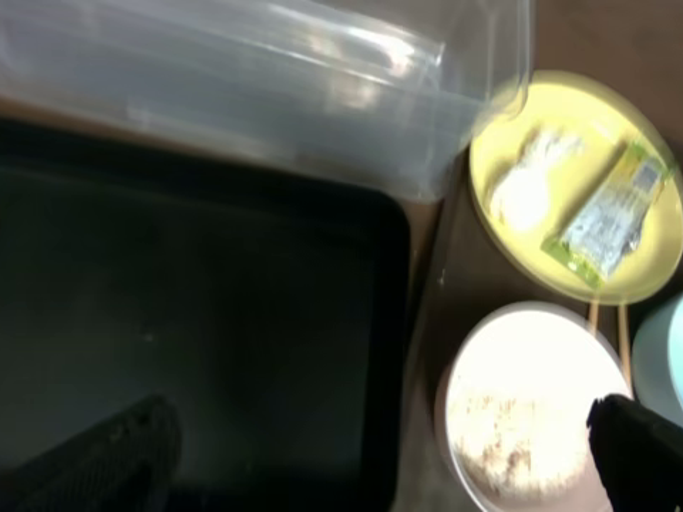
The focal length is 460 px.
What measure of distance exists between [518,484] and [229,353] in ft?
0.630

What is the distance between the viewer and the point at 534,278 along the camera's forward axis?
1.019 feet

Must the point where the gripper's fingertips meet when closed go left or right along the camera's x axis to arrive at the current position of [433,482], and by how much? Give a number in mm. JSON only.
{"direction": "right", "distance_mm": 47}

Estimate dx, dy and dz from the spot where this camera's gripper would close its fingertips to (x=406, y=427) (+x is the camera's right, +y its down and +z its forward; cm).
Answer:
(3.1, 6.9, 17.9)

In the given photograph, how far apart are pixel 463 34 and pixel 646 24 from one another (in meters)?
0.272

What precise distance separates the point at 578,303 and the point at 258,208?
0.236 m

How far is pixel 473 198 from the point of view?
0.321 meters

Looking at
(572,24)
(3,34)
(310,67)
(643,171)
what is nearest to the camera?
(310,67)

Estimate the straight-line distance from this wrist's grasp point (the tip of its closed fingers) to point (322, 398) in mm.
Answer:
184

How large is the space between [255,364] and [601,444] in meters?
0.209

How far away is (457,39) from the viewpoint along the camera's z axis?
12.94 inches

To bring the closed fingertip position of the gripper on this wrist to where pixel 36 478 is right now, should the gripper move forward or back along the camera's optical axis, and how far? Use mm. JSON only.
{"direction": "back", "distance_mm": 30}

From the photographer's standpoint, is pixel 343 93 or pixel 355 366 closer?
pixel 343 93

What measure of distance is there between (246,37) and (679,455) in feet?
0.755

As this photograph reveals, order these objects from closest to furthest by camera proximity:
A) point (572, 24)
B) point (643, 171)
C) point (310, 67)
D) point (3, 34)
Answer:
point (310, 67) → point (3, 34) → point (643, 171) → point (572, 24)

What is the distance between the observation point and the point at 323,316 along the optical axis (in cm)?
28.7

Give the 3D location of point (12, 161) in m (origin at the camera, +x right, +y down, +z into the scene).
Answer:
(-0.186, -0.054, 0.278)

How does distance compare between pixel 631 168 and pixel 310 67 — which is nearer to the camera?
pixel 310 67

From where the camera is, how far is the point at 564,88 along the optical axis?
14.10 inches

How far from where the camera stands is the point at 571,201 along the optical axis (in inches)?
13.56

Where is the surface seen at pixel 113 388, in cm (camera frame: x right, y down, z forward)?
(-11.9, 7.0, 25.3)

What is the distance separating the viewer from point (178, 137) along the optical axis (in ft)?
0.990

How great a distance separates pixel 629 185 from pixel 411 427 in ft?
0.788

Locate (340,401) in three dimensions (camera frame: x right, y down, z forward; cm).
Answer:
(0.0, 8.6, 27.3)

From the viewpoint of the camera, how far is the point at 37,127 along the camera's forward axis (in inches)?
10.12

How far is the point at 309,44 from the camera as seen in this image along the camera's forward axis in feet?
1.138

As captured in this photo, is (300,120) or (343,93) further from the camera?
(300,120)
